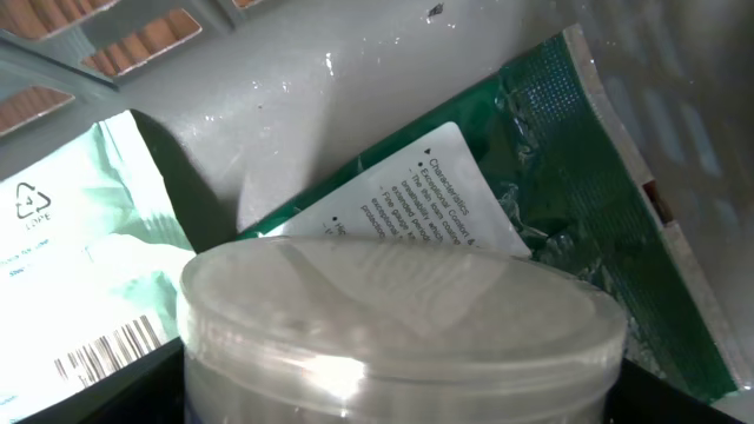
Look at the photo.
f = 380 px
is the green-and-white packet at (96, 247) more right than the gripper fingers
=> nope
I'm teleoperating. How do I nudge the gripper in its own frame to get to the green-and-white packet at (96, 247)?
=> left 0.072 m, up 0.021 m and forward 0.013 m
